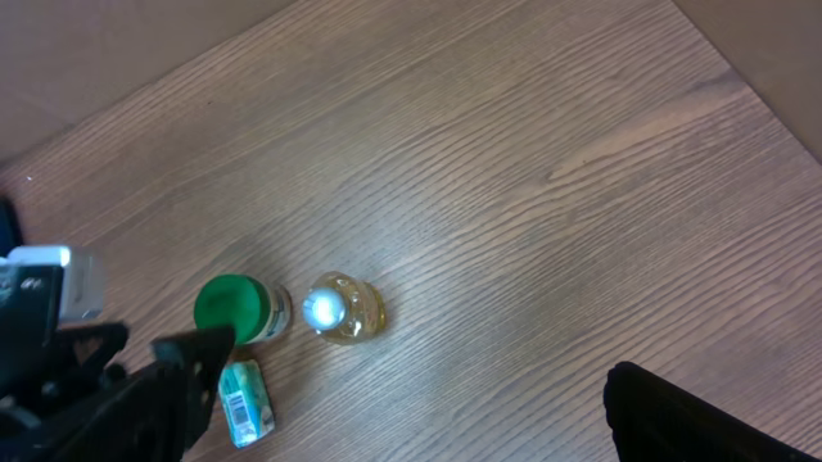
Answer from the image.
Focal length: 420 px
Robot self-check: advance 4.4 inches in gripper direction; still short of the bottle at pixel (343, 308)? yes
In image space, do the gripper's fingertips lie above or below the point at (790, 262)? The gripper's fingertips appear below the point at (790, 262) in the picture.
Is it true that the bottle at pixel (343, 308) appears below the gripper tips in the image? No.
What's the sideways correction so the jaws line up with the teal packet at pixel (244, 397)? It comes to 15.9 centimeters to the left.
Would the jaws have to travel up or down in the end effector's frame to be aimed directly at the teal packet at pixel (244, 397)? Go down.
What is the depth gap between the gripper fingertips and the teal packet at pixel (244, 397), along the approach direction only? Still 22.5 centimeters.
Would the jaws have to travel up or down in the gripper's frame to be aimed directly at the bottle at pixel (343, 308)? The gripper should go down.
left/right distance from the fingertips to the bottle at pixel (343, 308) My estimate is 5.9 centimeters to the left.
